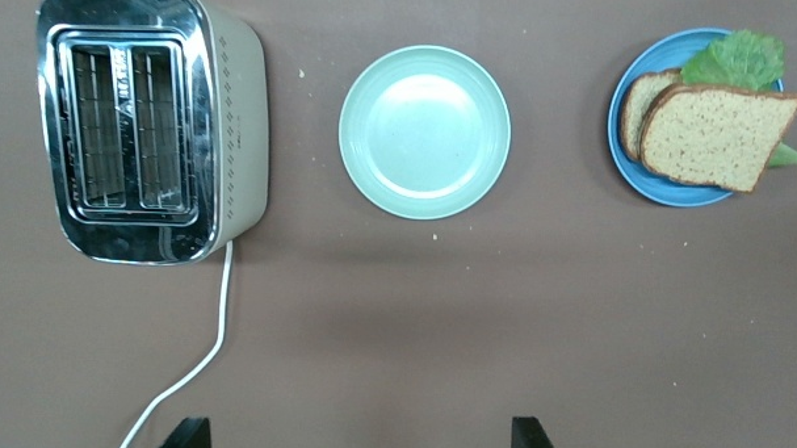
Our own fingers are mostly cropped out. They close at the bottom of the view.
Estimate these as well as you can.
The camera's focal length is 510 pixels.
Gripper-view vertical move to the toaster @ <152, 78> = up
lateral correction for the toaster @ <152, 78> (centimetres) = left 21.2
